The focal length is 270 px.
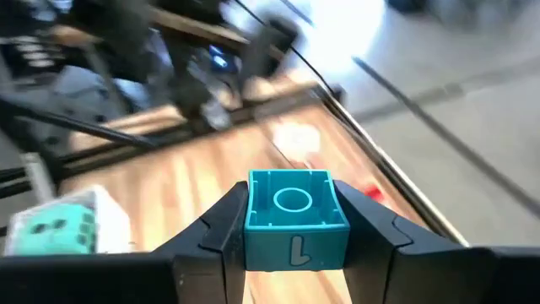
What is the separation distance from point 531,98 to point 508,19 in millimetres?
1428

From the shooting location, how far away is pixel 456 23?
301.9 cm

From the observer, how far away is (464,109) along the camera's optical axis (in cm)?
209.7

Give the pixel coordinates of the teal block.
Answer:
(295, 221)

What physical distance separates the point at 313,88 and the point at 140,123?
1.731 feet

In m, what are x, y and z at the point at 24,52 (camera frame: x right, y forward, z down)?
(-1.259, 1.408, -0.512)

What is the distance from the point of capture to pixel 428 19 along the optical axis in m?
3.174

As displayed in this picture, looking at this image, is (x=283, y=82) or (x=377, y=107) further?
(x=377, y=107)

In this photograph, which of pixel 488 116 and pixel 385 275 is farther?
pixel 488 116

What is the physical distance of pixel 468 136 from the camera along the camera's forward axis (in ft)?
6.252

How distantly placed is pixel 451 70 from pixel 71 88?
3.446 m

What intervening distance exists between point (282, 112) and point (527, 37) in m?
3.324

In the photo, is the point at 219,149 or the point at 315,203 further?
the point at 219,149

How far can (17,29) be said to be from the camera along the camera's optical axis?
1.359 metres

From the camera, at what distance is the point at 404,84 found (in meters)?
2.354

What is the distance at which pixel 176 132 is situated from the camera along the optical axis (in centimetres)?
74.8

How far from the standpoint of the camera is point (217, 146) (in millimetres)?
727

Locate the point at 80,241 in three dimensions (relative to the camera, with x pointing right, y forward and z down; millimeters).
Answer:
(-282, 410, 136)
